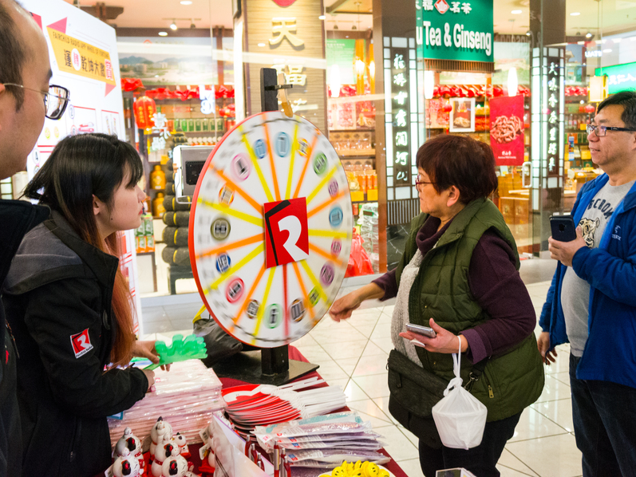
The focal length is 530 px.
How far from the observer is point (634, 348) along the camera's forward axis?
175cm

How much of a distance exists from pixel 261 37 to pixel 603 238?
14.1ft

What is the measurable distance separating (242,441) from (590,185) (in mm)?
1773

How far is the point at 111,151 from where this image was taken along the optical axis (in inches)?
50.2

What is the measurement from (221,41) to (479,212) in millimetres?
5749

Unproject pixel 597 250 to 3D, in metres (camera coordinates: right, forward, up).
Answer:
(0.94, 1.77, -0.04)

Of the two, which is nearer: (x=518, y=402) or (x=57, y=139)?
(x=518, y=402)

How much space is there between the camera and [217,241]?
1134 mm

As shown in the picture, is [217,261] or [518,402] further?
[518,402]

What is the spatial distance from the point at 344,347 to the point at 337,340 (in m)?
0.20

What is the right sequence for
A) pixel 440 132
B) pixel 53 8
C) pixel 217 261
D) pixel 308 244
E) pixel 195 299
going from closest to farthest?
pixel 217 261, pixel 308 244, pixel 53 8, pixel 195 299, pixel 440 132

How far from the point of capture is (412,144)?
6325 millimetres

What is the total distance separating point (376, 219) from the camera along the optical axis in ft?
21.2

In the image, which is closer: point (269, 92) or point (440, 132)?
point (269, 92)

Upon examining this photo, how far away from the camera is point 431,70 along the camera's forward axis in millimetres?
6830

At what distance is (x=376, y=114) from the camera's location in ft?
20.6

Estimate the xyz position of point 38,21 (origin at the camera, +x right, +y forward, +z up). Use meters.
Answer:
(-1.38, 2.62, 1.07)

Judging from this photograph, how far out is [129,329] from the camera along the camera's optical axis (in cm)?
132

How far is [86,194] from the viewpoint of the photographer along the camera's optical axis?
49.0 inches

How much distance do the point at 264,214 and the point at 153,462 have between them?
0.59m

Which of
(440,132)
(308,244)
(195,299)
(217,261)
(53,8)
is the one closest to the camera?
(217,261)

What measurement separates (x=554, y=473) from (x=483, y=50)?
17.7 ft

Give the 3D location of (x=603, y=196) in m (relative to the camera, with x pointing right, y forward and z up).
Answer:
(1.06, 1.95, 0.16)
